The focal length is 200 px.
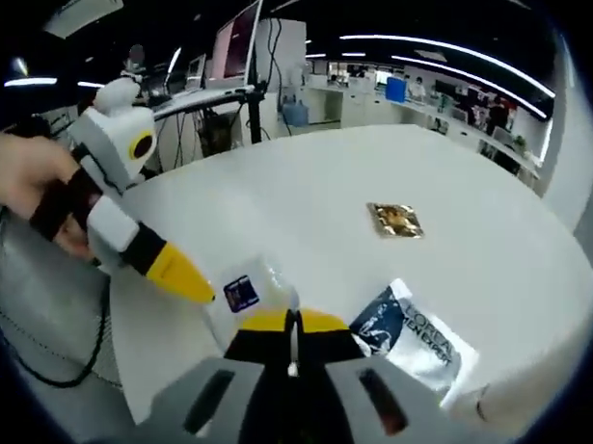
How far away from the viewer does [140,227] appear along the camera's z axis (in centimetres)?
9.0

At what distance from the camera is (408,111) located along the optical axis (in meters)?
2.185

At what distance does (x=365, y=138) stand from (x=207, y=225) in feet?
1.527

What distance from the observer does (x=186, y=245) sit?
0.634 ft

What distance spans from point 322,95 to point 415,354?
3754 millimetres

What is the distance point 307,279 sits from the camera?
0.545 ft

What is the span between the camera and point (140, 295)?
0.459ft

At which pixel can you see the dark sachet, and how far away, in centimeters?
[413, 339], 11.4 centimeters

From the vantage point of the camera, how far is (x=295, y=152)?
1.269 ft

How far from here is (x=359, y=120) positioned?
2.375 metres

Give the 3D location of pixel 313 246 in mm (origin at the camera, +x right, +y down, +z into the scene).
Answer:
(17, 23, 196)

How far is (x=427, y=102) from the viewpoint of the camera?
3.416 m

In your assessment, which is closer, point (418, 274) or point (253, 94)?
point (418, 274)

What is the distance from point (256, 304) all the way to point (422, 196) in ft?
0.928

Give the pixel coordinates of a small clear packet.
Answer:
(247, 297)

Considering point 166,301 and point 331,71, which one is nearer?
point 166,301

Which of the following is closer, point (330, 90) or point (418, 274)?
point (418, 274)

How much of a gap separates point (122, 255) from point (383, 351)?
0.576 feet

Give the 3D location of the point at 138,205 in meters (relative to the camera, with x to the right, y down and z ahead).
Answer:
(-0.254, -0.026, 0.252)
